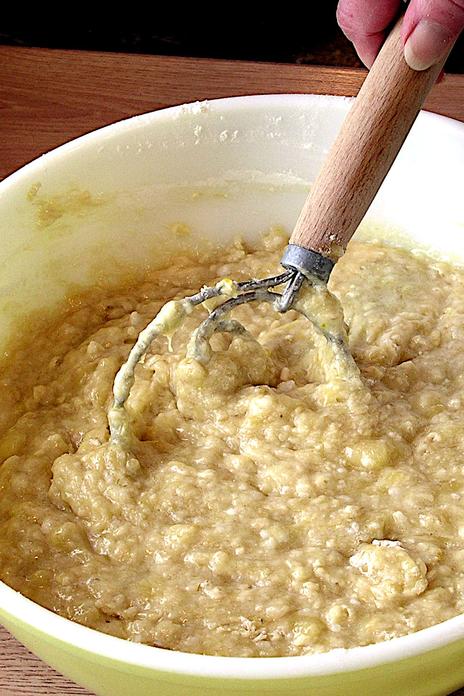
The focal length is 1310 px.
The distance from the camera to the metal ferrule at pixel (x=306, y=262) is 0.63 metres.
